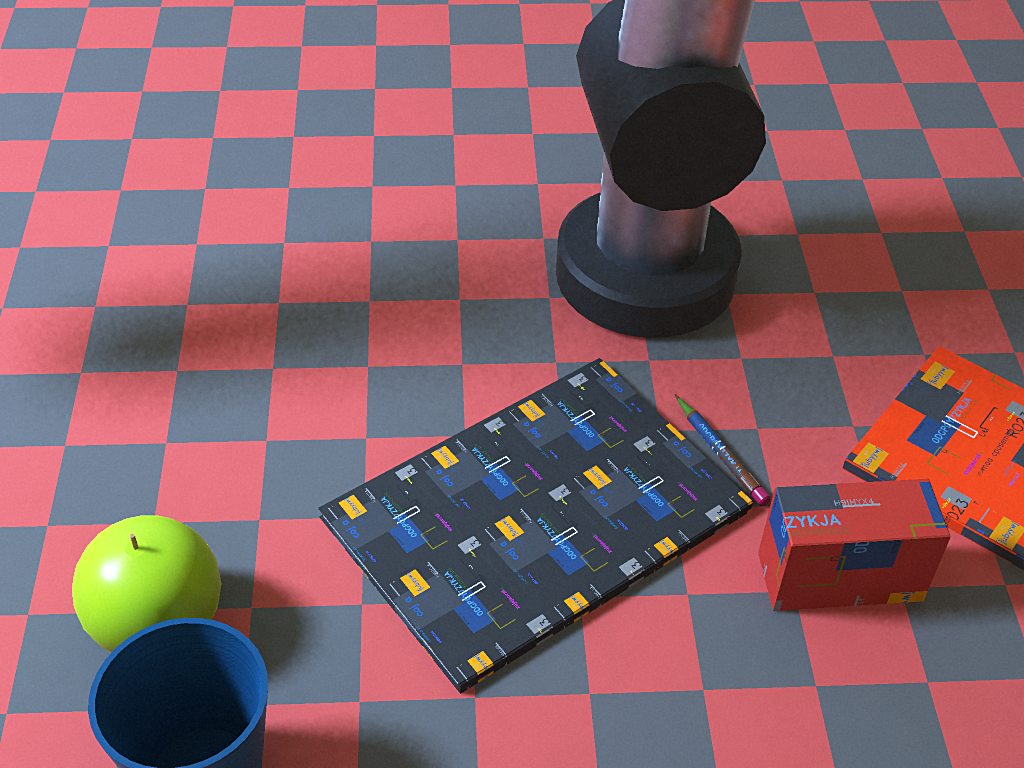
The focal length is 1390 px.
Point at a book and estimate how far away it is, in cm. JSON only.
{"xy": [531, 520], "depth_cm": 78.7}
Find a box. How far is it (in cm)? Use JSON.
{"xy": [852, 544], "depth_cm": 72.0}
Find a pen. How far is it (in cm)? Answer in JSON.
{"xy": [725, 454], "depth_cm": 82.6}
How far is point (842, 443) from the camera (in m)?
0.844
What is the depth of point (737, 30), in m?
0.771
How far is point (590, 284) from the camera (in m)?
0.887
